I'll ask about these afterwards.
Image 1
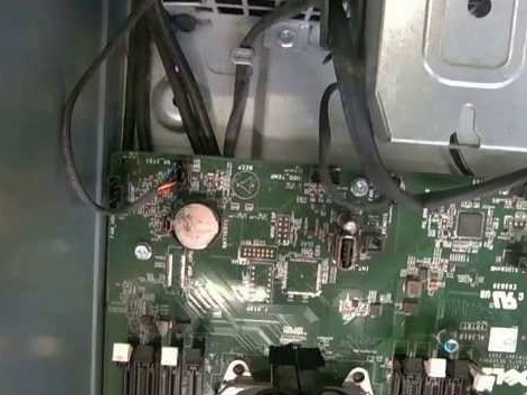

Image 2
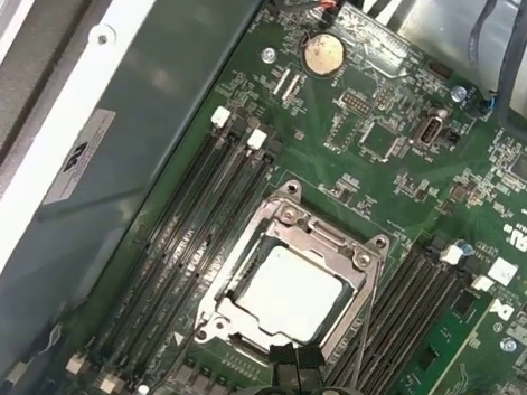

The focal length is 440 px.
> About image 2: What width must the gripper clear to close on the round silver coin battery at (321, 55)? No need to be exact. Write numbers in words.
two centimetres
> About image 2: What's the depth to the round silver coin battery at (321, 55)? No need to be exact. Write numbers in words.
twenty-two centimetres
